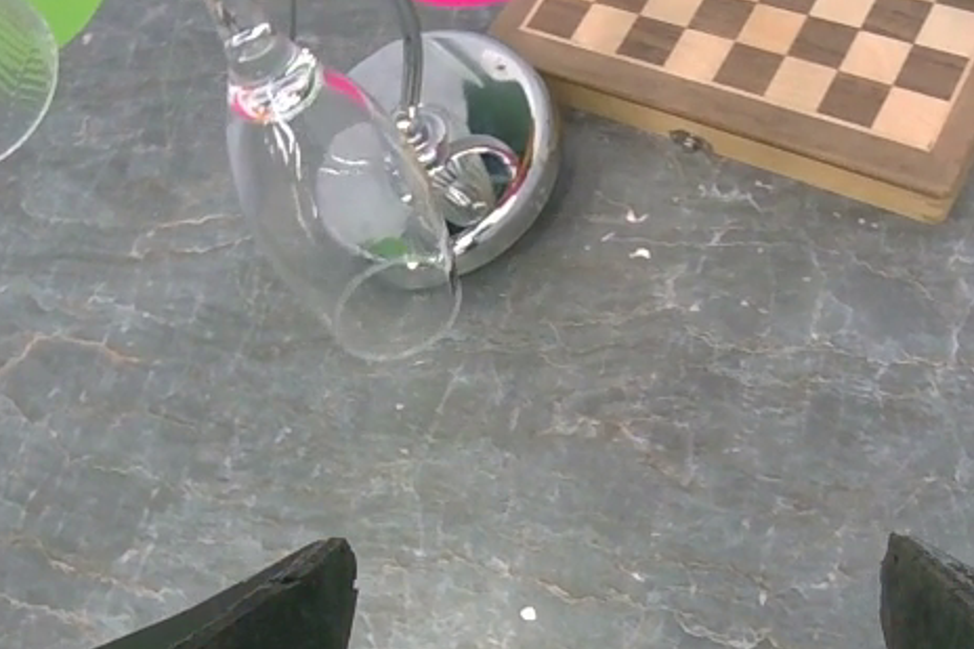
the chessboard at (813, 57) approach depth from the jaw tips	39.6 cm
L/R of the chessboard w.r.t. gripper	Right
